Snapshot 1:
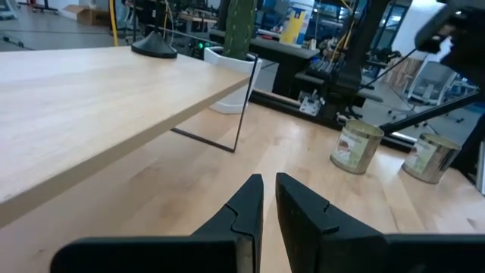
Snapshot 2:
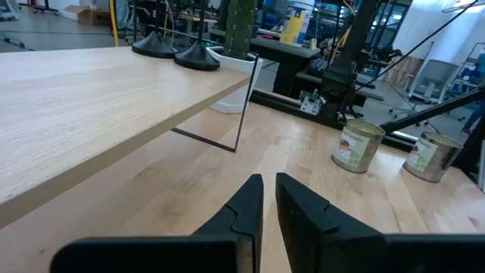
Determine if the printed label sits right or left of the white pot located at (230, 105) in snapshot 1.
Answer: Right
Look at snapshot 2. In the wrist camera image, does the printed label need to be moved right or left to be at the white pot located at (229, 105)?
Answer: Left
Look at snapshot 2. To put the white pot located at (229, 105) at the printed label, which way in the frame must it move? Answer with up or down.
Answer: Down
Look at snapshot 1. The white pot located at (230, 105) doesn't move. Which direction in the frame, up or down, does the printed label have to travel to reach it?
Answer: Up
